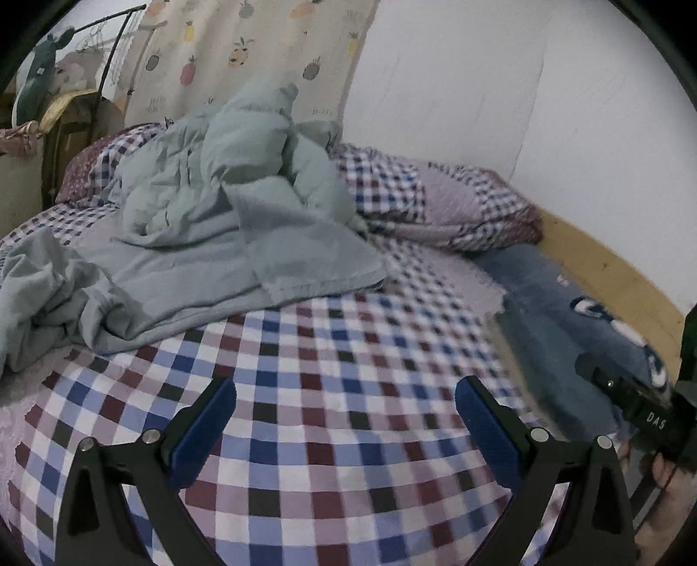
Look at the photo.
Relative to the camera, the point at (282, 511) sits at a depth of 6.0 inches.
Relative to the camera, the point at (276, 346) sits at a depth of 12.9 inches.
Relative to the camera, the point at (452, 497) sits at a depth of 7.5 inches.
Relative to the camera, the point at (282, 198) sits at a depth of 17.1 inches.
